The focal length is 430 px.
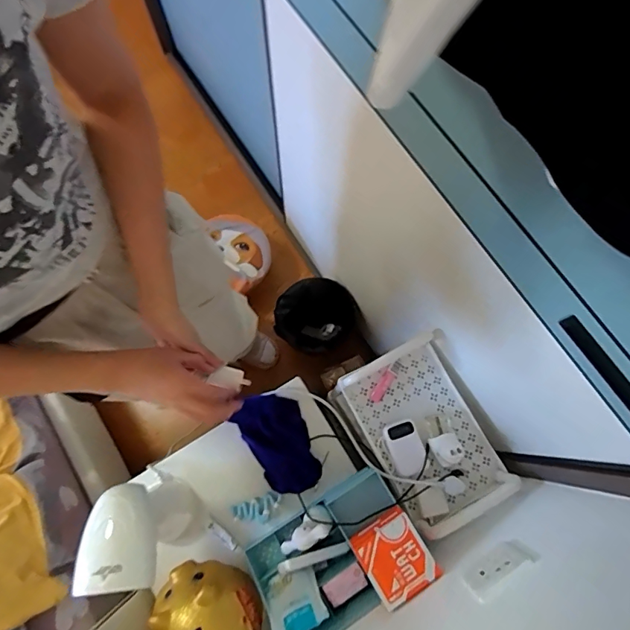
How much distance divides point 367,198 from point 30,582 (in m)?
0.991

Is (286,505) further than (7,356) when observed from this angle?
Yes

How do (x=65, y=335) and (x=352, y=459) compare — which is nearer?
(x=65, y=335)

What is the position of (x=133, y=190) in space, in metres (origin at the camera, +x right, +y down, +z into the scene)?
(-0.196, -0.135, 0.464)

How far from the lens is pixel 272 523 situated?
0.833m

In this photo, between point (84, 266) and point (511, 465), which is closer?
point (84, 266)

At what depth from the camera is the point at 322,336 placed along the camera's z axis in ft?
4.407

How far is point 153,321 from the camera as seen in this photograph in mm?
521

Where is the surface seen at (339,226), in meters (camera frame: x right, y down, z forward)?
(0.063, -0.231, 1.113)

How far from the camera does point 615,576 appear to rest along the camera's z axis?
0.615 m

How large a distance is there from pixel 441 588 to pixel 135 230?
0.729 m

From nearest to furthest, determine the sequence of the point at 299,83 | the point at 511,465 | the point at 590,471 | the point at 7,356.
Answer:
the point at 7,356, the point at 590,471, the point at 511,465, the point at 299,83

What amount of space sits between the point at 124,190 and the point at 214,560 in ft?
2.159

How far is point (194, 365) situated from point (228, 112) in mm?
1296

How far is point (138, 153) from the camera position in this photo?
17.71 inches

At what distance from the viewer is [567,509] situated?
2.239 ft

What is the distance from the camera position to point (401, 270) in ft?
3.238

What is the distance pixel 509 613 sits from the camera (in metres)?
0.655

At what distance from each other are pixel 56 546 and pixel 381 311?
0.873m

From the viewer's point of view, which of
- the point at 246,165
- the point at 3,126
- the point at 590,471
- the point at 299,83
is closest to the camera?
the point at 3,126

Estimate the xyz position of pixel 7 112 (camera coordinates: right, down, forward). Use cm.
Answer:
(-17.1, -11.2, 23.8)

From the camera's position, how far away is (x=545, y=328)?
0.536m

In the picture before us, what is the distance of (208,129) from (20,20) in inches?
58.01
